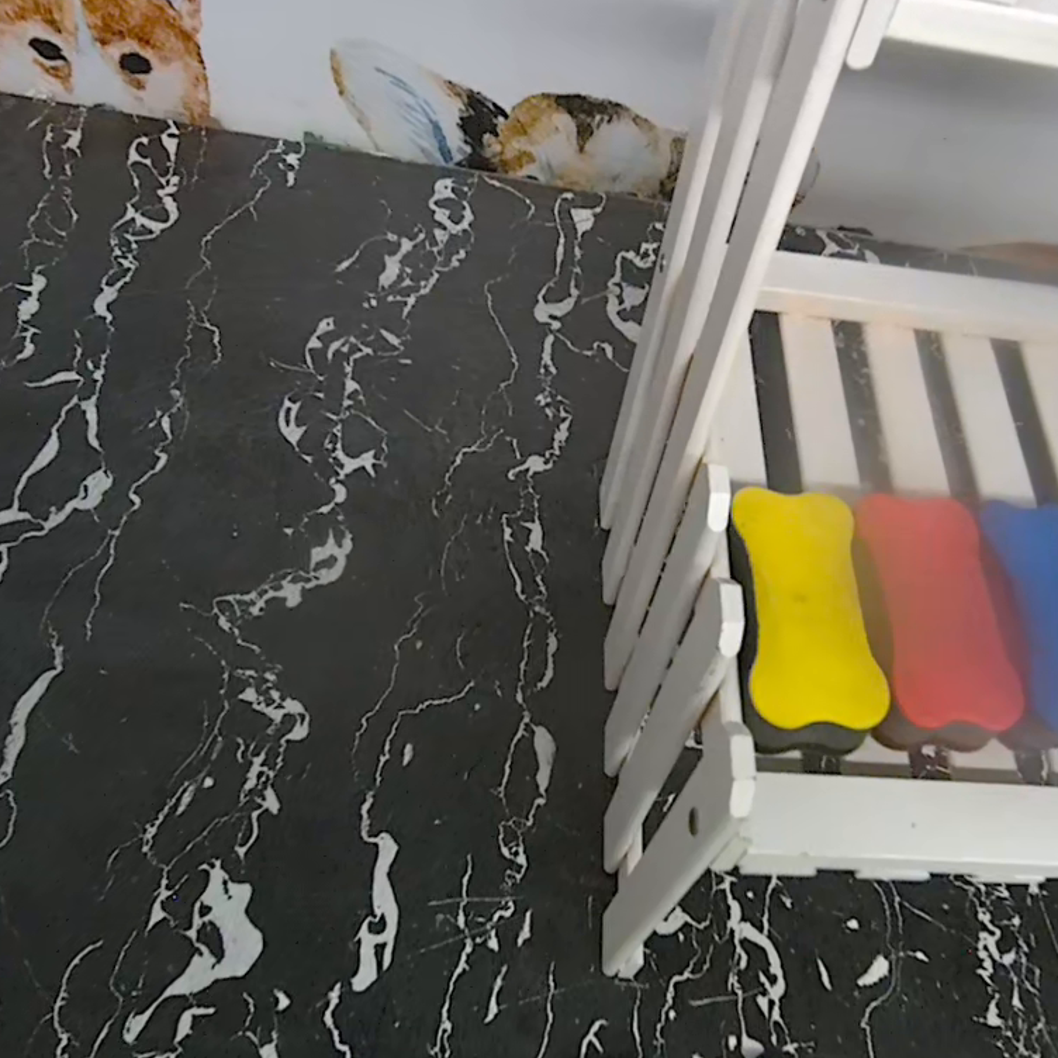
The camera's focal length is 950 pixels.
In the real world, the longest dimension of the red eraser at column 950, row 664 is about 7 cm.
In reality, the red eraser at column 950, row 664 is 3 cm wide.
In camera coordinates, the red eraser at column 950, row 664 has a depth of 25 cm.
